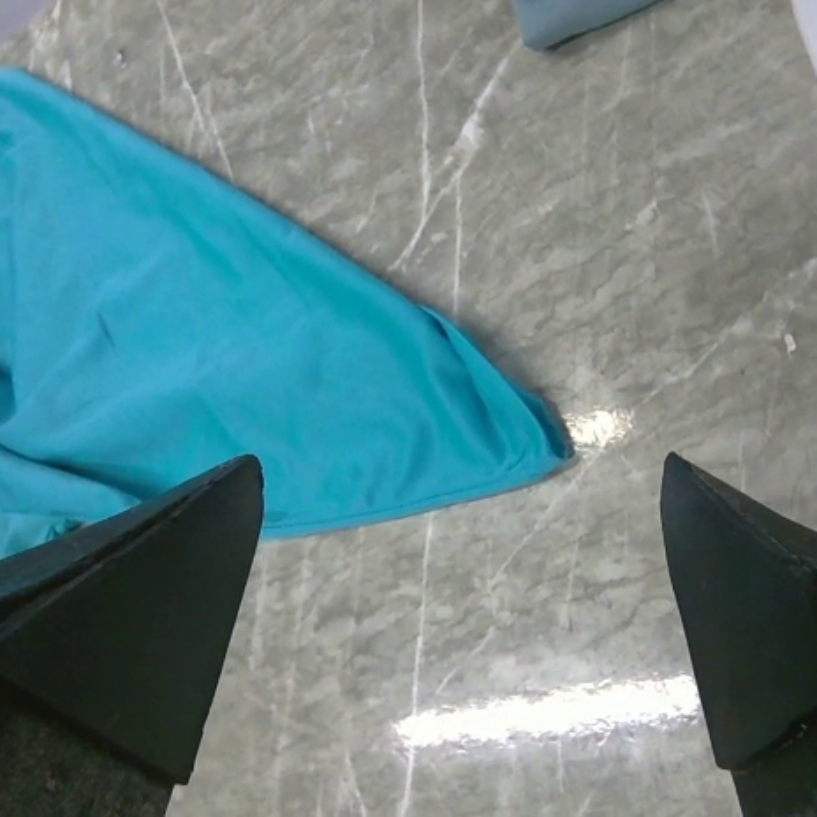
end effector approach distance the fabric at 576,2 (cm) ... 24.7
the fabric at 576,2 offset from gripper (L/R) (cm; positive means right) ... 4.5
the teal cloth at 122,328 side-to-side offset from the gripper axis (cm; positive means right) ... -23.0
end effector approach distance the teal cloth at 122,328 (cm) ... 23.4
